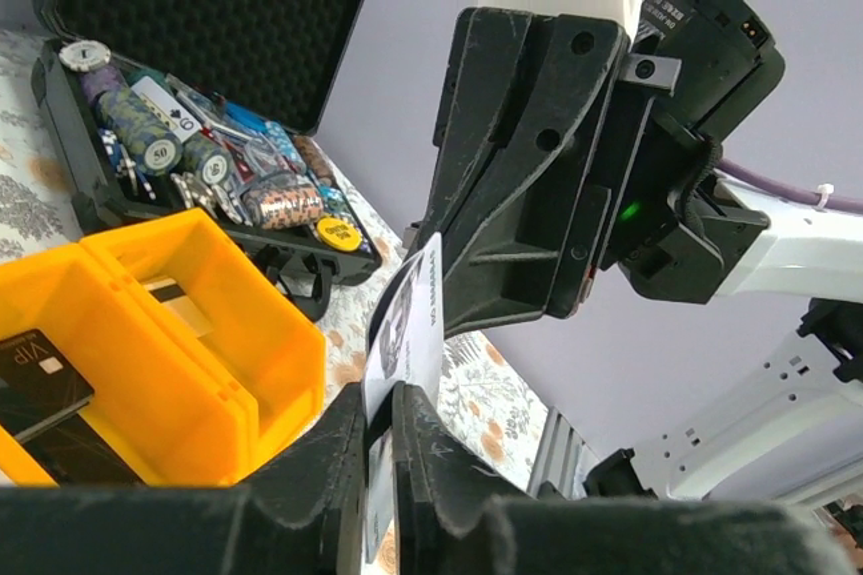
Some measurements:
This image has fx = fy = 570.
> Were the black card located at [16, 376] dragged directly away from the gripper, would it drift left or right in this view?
left
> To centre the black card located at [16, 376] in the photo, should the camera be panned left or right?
left
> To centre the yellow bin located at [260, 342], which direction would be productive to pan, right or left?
left
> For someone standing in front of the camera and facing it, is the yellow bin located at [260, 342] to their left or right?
right
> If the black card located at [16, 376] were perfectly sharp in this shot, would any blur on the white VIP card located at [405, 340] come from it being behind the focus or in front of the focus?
in front of the focus
